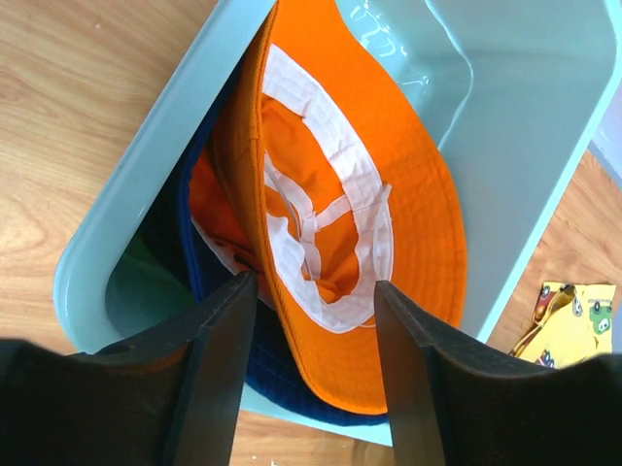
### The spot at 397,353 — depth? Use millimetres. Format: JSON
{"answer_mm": 100}

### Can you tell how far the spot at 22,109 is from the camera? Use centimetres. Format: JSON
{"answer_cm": 20.7}

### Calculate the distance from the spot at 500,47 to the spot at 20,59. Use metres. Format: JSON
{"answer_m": 0.312}

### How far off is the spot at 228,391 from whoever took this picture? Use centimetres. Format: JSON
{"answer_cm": 10.2}

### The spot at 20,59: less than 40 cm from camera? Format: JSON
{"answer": true}

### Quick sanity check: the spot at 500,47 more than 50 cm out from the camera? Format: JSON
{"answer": false}

